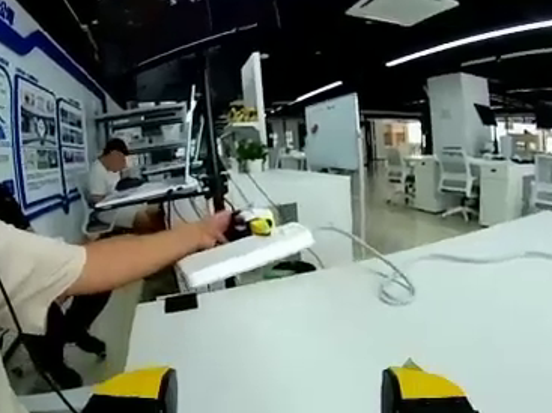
The point at x=175, y=38 — depth (inches)? Format: JSON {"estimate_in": 29.6}
whether the point at x=143, y=36 is farther from the viewer than the point at x=312, y=150
Format: JSON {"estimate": false}
Tell me the distance between the point at x=448, y=304 and the point at x=143, y=36. I need it in inches. Format: JSON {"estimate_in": 38.2}
camera to the point at x=494, y=404 distance pls
I need it in inches. Format: JSON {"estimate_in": 7.0}
Estimate the real-world distance between the point at x=494, y=404 and the point at x=51, y=78. I need it in inches. Format: JSON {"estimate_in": 143.7}
